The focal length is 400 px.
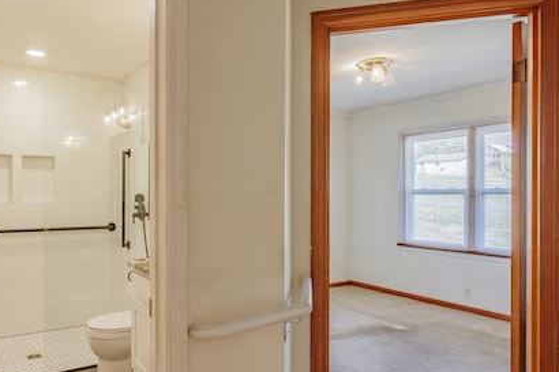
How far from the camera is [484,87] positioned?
4651 millimetres

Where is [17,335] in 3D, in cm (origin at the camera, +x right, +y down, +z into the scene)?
(-236, 135, 324)

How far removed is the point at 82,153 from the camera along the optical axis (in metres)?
3.61

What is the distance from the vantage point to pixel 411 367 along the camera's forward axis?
320cm

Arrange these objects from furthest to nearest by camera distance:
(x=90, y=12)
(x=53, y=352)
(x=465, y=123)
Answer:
1. (x=465, y=123)
2. (x=53, y=352)
3. (x=90, y=12)

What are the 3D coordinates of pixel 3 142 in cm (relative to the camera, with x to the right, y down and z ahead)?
(-251, -40, 331)

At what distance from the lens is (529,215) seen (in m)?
1.77

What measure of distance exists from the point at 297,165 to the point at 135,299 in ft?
4.12

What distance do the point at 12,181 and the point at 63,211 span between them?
1.69ft

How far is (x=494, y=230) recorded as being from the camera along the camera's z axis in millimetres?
4750

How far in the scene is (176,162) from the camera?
107 cm

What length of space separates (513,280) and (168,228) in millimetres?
1579

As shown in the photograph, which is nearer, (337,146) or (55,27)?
(55,27)

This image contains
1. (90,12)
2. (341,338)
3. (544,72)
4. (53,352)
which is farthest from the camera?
(341,338)

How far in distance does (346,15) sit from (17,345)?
3.50 m

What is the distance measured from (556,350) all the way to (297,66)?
1.52 m

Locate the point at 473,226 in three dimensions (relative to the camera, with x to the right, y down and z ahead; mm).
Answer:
(2148, 470, 4862)

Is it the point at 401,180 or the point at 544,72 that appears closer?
the point at 544,72

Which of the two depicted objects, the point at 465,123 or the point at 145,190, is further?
the point at 465,123

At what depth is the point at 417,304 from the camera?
16.7ft

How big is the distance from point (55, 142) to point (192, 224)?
309 centimetres

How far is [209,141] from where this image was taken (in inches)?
45.3

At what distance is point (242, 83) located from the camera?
1.23 m
